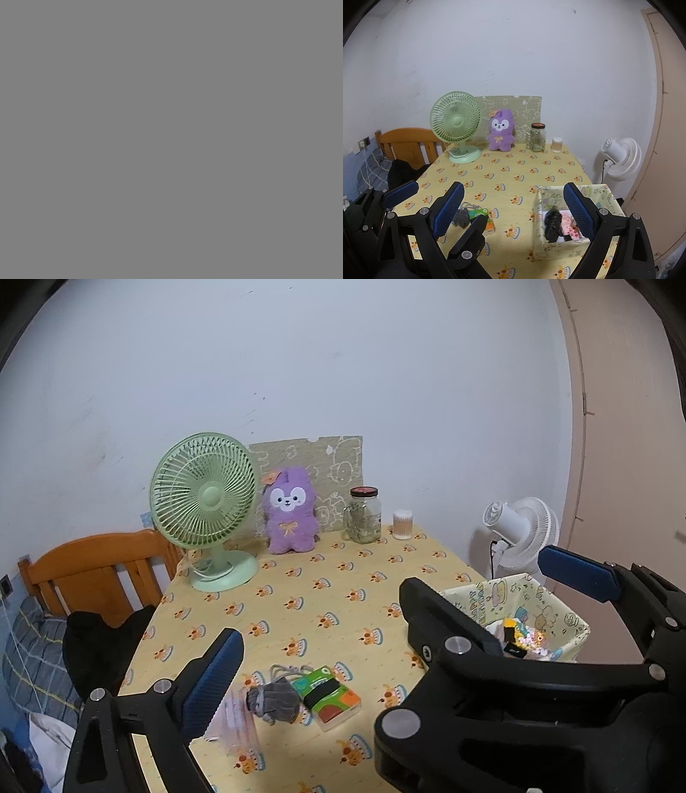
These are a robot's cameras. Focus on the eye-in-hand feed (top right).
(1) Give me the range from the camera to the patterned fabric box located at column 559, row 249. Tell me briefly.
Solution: Around 16.2 cm.
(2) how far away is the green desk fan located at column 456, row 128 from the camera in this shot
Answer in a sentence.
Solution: It's roughly 47.7 cm from the lens.
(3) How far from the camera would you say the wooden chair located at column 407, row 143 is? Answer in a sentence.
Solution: Its depth is about 79.1 cm.
